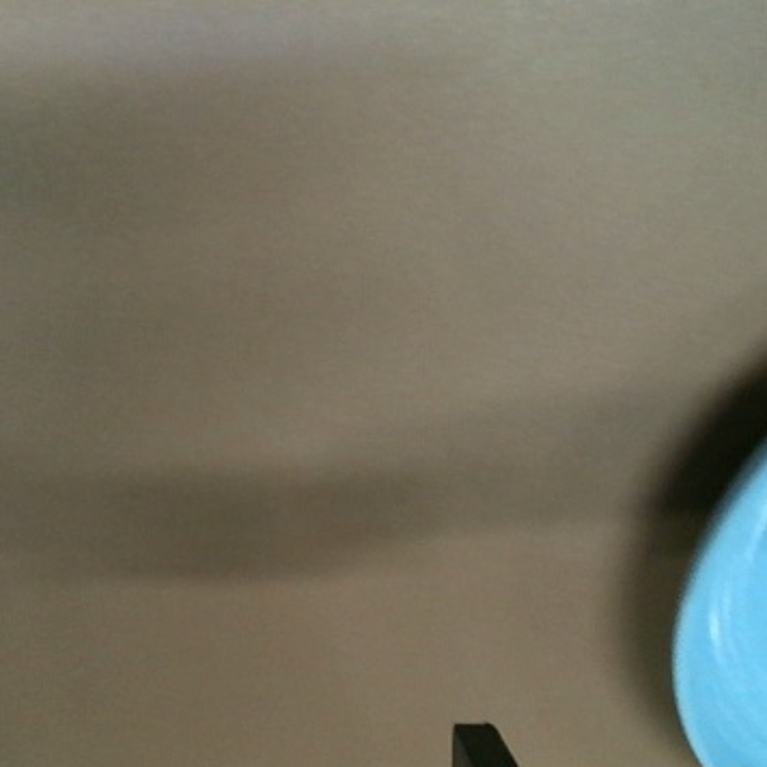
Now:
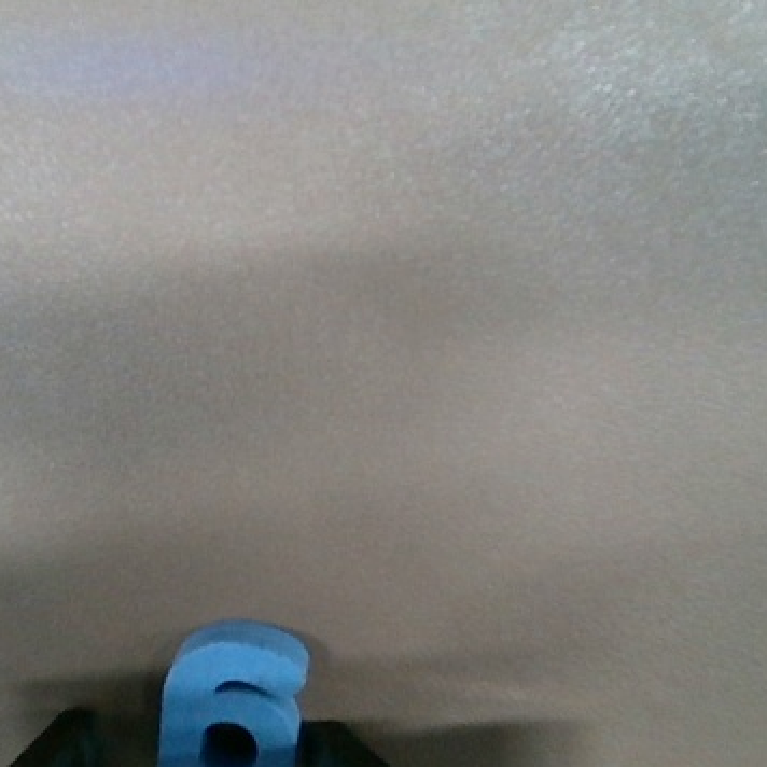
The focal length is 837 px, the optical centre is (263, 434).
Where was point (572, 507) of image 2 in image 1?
out of view
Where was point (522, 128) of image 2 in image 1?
out of view
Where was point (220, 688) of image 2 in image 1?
out of view
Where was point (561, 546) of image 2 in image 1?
out of view
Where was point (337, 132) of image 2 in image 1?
out of view
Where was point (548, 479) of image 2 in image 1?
out of view
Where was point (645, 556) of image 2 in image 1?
out of view
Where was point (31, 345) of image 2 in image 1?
out of view
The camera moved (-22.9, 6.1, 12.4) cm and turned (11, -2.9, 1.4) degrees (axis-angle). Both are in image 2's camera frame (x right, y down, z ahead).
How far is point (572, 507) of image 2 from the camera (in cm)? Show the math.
Same point in image 1: out of view, so can't triangulate
Depth by eye ≈ 13.0 cm
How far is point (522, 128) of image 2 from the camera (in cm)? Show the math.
Same point in image 1: out of view, so can't triangulate
Depth by eye ≈ 11.6 cm
